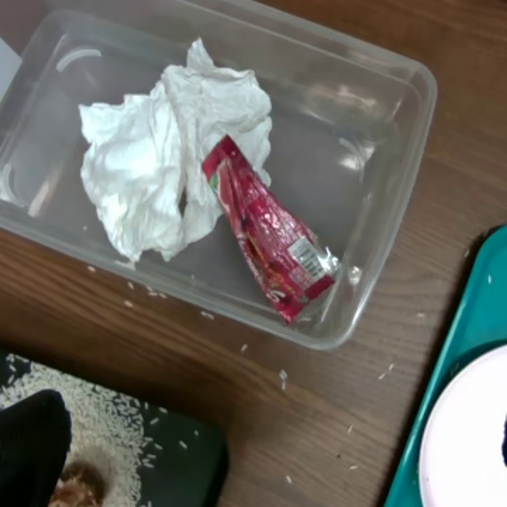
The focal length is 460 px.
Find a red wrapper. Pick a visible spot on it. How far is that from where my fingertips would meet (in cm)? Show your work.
Where the fingertips would meet: pixel (285, 417), depth ≈ 9.5 cm
Red wrapper: pixel (292, 266), depth ≈ 34.4 cm
Ahead = object depth - fingertip depth = 34.4 - 9.5 = 24.9 cm
Right of the fingertips ≈ 0.3 cm
Down from the fingertips ≈ -2.5 cm
Total distance = √(ahead² + right² + down²) = √(24.9² + 0.3² + (-2.5)²) = 25.0 cm
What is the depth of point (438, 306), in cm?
36.1
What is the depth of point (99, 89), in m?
0.386
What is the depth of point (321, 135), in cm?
38.2
